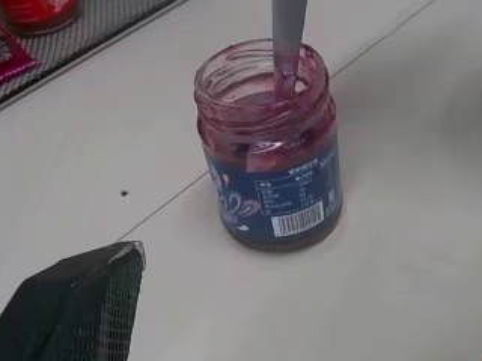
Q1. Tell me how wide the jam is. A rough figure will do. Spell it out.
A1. fifty-three millimetres

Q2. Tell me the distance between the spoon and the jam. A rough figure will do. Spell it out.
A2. forty-two millimetres

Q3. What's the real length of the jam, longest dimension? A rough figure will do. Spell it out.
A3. ninety millimetres

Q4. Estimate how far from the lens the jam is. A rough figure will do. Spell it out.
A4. two hundred twenty-four millimetres

